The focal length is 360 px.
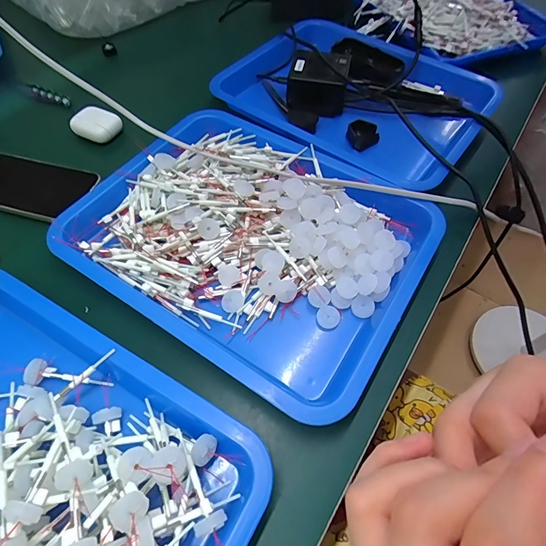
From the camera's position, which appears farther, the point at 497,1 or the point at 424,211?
the point at 497,1

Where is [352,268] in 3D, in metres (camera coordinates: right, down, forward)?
(0.076, -0.005, 0.350)

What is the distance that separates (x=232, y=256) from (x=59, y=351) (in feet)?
0.57

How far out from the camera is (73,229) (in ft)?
1.18

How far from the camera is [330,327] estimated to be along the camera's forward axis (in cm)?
33.3

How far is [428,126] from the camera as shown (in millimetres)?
503

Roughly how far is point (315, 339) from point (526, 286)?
1.10 m

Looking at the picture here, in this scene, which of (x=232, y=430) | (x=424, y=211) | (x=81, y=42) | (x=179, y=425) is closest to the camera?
(x=232, y=430)

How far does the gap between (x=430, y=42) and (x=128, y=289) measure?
57.1cm

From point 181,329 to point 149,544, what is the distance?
142 millimetres

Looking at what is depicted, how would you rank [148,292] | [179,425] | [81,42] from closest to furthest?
[179,425], [148,292], [81,42]

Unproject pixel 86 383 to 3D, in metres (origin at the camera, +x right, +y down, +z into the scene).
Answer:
(-0.155, 0.092, 0.302)

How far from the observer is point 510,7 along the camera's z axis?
63.4cm

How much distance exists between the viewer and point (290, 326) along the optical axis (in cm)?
33.6

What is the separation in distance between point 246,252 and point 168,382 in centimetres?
13.8

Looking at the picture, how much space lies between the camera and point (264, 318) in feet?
1.11

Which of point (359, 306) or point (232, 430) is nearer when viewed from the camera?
point (232, 430)

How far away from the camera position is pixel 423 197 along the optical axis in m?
0.38

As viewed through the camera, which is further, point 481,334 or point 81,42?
point 481,334

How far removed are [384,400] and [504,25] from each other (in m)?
0.66

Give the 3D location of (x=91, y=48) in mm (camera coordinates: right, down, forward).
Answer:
(-295, -364, 591)

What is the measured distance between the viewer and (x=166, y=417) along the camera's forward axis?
289mm

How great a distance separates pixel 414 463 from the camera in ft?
0.42
